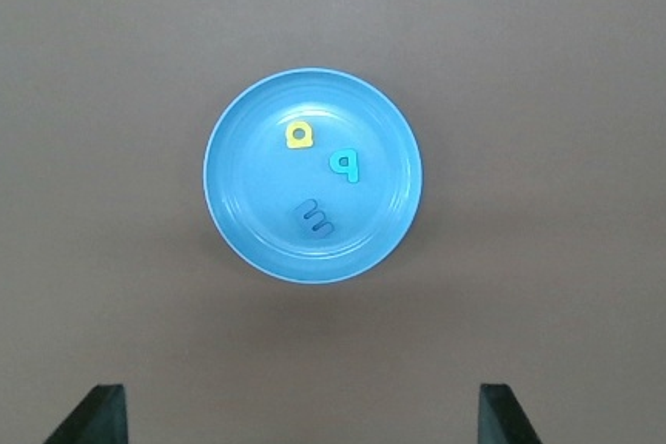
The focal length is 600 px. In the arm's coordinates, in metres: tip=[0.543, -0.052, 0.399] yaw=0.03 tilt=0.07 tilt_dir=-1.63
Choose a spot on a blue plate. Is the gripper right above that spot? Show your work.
Blue plate: pixel (312, 161)
Where the gripper would land: (334, 169)
Offset right in the image ≈ -0.020 m
Offset up in the image ≈ 0.009 m
Image right, in the arm's axes = (cos(yaw), sin(yaw)) = (cos(0.03), sin(0.03)) = (1.000, 0.030)
Image up, in the arm's axes = (-sin(yaw), cos(yaw)) = (-0.030, 1.000)
Move = offset right * image right + offset up * image up = -0.020 * (1.000, 0.030) + 0.009 * (-0.030, 1.000) = (-0.020, 0.008) m
Goal = tip + move = (0.543, -0.052) + (-0.020, 0.008) = (0.523, -0.044) m
Length of the move = sqrt((-0.020)^2 + 0.008^2) = 0.022 m
Lined up (within 0.02 m)? 0.022 >= 0.02, so no
